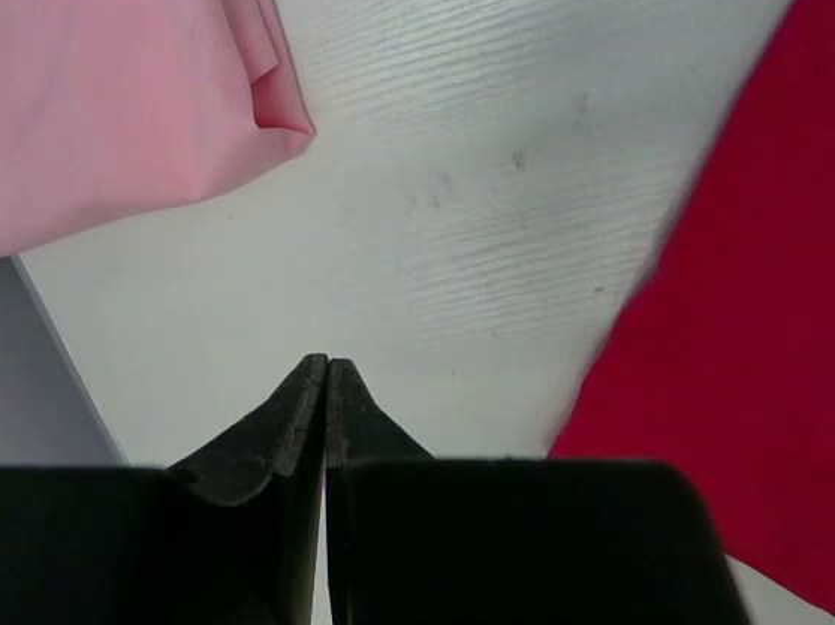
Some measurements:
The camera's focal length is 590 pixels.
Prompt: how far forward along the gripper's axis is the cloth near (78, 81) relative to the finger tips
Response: 14.9 centimetres

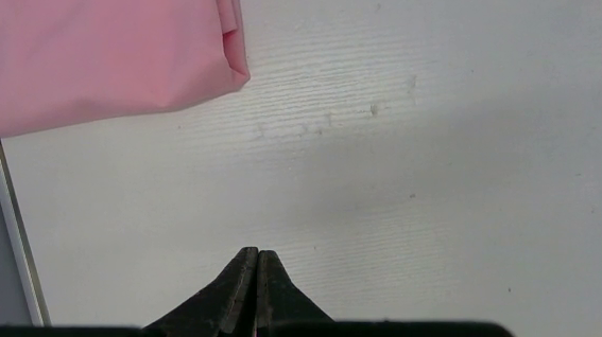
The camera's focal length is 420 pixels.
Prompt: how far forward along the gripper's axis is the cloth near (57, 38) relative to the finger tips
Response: 17.4 centimetres

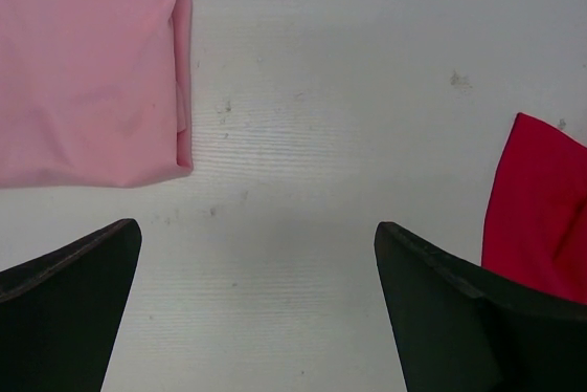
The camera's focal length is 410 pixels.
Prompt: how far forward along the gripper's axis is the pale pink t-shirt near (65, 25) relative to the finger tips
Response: 20.8 centimetres

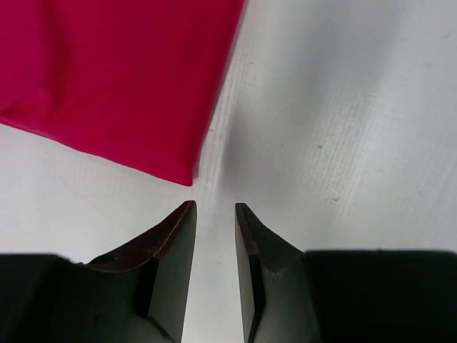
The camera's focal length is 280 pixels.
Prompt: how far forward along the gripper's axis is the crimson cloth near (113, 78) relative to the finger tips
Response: 8.5 centimetres

